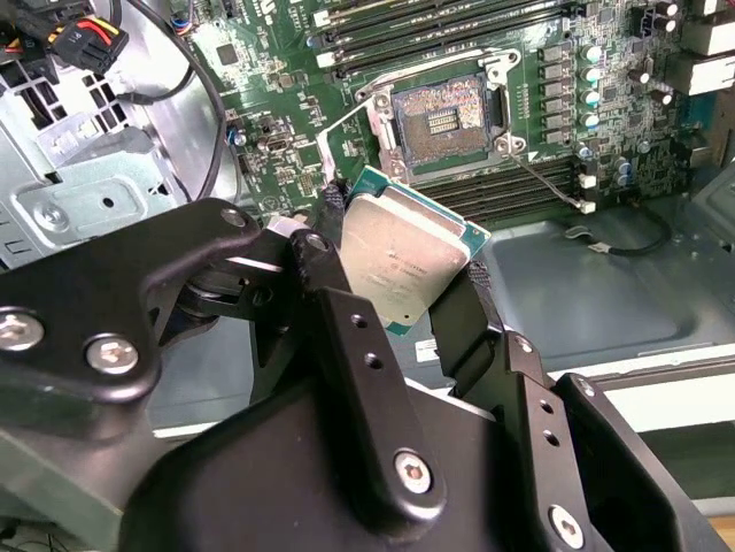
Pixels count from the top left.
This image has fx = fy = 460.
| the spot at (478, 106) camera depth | 28.8 centimetres |
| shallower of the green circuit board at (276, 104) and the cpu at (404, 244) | The cpu |
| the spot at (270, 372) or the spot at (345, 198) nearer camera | The spot at (270, 372) |
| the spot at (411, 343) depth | 27.3 centimetres |
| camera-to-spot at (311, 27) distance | 26.7 centimetres |
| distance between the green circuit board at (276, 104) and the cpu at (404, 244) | 19.3 centimetres |
